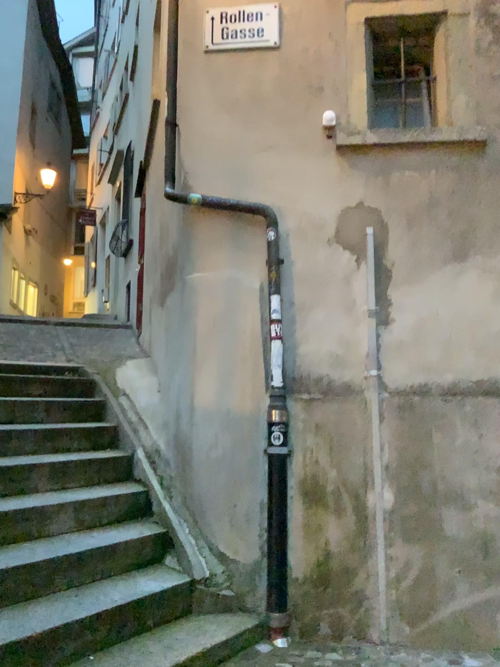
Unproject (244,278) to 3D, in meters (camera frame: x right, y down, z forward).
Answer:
(-0.03, -0.29, 3.41)

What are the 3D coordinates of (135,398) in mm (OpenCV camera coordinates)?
(-891, 567, 4348)

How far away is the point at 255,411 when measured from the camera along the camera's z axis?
3.19 m

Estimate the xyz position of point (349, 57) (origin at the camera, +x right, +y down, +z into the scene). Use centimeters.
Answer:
(64, -172, 355)

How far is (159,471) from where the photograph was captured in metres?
3.70

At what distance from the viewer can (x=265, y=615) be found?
115 inches

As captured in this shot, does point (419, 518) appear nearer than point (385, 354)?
Yes

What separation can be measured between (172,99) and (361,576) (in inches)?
125

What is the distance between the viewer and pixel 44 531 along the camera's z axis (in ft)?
9.53

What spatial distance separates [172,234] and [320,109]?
1.26m

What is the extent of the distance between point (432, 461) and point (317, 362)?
32.7 inches

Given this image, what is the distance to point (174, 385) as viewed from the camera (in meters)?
3.54

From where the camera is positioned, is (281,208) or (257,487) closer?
(257,487)

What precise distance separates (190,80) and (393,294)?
195cm

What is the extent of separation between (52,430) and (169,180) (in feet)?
6.34

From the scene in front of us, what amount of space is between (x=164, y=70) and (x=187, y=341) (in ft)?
6.23

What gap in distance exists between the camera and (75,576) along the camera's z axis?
2.76m

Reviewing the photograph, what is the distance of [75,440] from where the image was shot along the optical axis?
394 cm

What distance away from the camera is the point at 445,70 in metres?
3.55

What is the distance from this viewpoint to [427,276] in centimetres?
331

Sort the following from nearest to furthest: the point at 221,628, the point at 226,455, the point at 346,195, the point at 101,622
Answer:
the point at 101,622
the point at 221,628
the point at 226,455
the point at 346,195

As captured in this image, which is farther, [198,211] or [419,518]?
[198,211]

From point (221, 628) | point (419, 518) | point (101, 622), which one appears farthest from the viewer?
point (419, 518)
